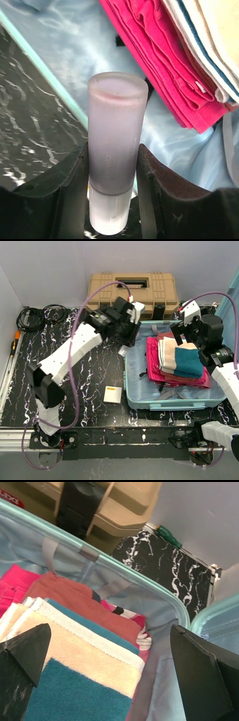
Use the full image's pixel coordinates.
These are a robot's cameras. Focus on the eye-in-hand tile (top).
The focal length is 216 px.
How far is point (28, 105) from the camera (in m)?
0.353
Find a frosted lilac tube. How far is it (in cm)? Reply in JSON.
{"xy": [116, 139], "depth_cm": 11.5}
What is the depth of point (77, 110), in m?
0.247
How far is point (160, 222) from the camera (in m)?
0.068
